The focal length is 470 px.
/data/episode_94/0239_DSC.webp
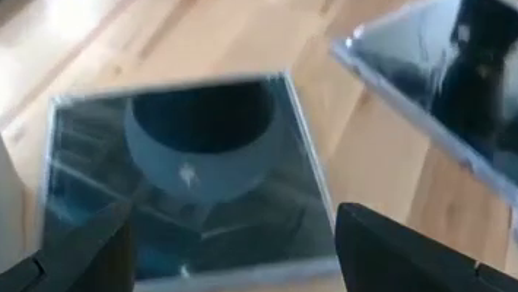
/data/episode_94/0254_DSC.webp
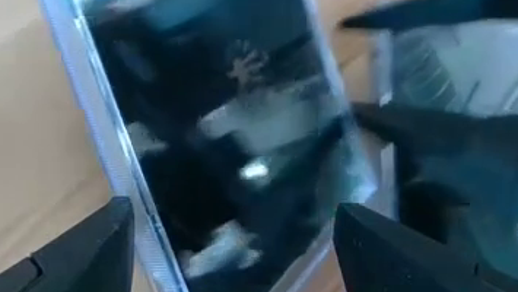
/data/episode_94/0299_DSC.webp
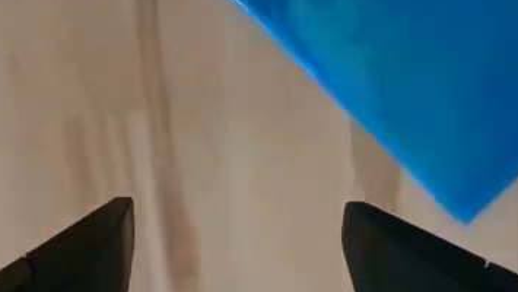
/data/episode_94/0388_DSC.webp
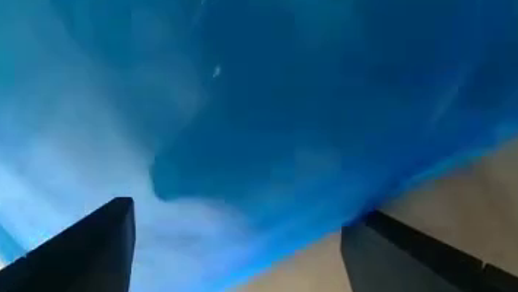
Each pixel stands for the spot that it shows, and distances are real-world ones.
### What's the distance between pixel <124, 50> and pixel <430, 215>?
3.4 in

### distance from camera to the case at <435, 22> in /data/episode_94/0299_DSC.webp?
9.2 in

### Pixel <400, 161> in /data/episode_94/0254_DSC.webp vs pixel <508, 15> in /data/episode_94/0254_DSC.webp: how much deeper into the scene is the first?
1.0 in

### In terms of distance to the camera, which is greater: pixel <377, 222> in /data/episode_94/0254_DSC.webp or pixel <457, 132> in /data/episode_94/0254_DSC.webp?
pixel <457, 132> in /data/episode_94/0254_DSC.webp

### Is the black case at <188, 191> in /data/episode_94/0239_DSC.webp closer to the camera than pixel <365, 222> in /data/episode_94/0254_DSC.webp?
no

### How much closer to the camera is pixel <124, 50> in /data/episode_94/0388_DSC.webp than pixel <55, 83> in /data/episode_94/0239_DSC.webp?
7.4 in

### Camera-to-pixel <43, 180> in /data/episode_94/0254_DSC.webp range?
6.1 in

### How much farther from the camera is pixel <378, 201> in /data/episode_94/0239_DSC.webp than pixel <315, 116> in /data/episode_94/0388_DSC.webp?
6.1 in

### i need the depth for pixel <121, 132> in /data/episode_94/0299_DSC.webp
9.1 in

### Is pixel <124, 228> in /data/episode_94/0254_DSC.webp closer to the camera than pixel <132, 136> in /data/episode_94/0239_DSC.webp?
yes

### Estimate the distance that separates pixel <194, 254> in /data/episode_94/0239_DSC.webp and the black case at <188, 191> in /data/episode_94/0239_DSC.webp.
1.5 in

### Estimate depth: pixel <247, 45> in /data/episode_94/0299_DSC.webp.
9.0 in

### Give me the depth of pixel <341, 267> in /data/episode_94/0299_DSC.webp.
10.4 in

